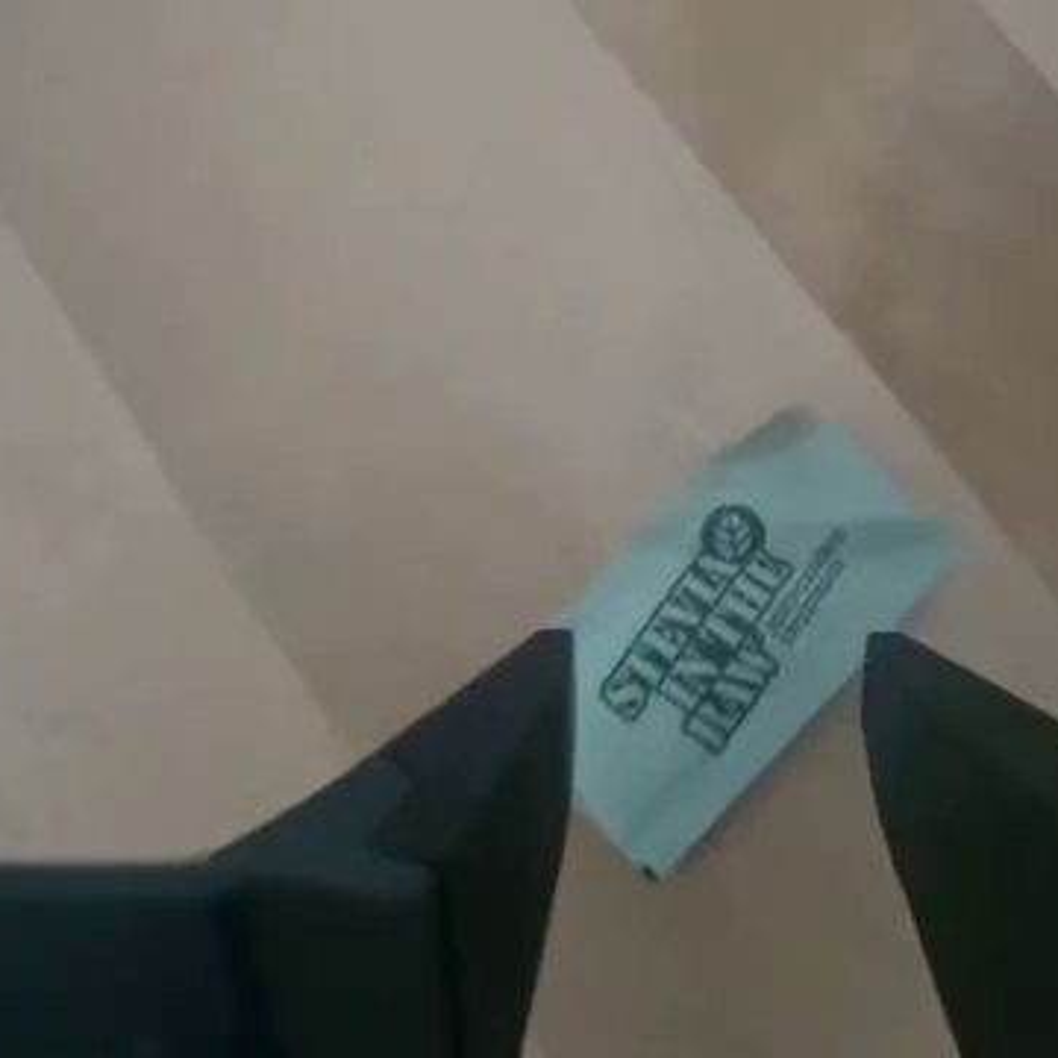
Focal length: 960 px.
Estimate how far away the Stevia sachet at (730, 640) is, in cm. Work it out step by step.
Real size ≈ 3.7 cm
Opposite edges: (629, 544), (813, 718)
Size in the image = √((813 - 629)² + (718 - 544)²) = 253 px
Depth = focal length × real size / size in the image = 960 × 3.7 / 253 = 14.0 cm
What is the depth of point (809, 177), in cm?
15.1
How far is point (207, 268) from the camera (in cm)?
15.7
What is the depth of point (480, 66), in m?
0.16
